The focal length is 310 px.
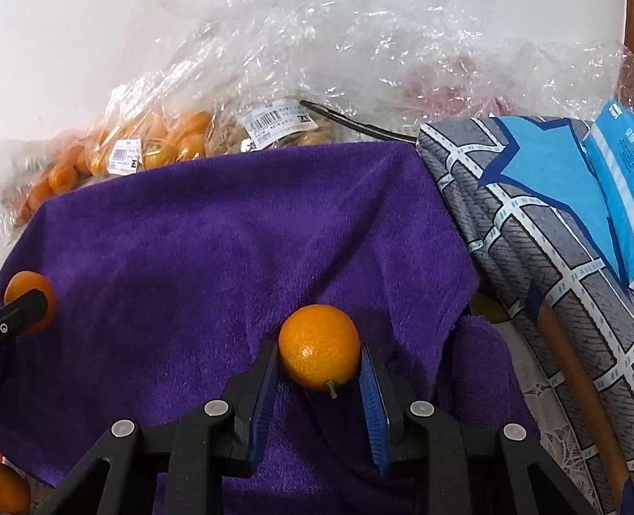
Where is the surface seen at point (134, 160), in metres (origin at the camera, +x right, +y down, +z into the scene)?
(-0.173, -0.094, 0.249)

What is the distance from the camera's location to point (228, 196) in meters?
0.203

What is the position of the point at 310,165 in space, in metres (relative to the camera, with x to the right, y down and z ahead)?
(-0.004, -0.057, 0.189)

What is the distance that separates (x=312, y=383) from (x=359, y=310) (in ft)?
0.167

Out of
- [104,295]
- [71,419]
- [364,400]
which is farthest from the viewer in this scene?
[104,295]

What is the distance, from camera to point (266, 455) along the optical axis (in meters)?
0.106

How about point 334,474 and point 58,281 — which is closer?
point 334,474

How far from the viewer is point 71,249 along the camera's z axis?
0.202 meters

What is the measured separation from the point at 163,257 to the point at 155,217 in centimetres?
4.4

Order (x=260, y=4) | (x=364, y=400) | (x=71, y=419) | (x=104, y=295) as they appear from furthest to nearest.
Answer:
(x=260, y=4) → (x=104, y=295) → (x=71, y=419) → (x=364, y=400)

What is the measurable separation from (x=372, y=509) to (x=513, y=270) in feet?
0.389

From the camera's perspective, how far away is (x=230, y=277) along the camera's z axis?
0.166 metres

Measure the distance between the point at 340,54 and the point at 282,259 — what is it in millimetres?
206

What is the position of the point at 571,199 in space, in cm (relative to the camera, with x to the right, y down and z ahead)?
(15.0, -3.6, 13.7)

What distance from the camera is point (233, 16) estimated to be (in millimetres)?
236

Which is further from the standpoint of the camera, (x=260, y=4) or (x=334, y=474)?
(x=260, y=4)

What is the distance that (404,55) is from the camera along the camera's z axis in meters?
0.242

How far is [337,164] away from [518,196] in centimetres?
10.6

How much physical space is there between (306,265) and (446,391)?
9.0 centimetres

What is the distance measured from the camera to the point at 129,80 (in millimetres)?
271

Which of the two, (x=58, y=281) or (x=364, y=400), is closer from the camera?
(x=364, y=400)

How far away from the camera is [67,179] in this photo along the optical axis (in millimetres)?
276

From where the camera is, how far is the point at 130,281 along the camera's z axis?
0.175 m
